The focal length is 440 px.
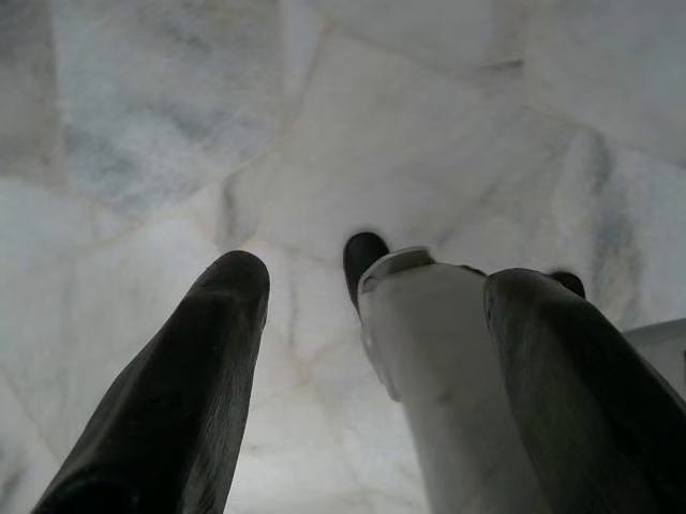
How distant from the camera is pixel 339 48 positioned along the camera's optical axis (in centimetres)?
59.4

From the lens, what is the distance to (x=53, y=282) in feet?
2.066

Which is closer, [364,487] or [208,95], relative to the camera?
[208,95]

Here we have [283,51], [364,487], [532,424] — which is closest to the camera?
[532,424]

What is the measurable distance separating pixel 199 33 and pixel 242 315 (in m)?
0.629

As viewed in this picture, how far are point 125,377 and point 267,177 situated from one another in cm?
57.0

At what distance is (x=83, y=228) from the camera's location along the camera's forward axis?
2.032ft

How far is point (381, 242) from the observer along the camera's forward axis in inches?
24.35

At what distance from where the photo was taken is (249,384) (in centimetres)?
8.8

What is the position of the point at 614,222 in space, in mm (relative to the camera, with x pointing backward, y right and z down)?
(-629, 400, -54)

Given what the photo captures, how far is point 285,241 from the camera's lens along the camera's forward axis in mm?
621

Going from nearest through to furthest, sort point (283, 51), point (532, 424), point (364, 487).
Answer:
point (532, 424)
point (283, 51)
point (364, 487)

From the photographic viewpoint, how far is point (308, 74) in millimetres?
597

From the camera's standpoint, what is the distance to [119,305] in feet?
2.079

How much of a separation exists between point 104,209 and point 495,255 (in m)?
0.564

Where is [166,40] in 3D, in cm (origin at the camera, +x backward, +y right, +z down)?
(-59.0, -23.9, -30.0)

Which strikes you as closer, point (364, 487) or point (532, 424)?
point (532, 424)

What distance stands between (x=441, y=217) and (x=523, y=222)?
122 millimetres

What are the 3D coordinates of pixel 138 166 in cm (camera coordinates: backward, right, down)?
(-60.9, -28.4, -13.0)

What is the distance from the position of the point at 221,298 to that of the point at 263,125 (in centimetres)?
56.9

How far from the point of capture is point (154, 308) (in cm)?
63.4

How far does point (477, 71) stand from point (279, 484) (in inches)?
26.43
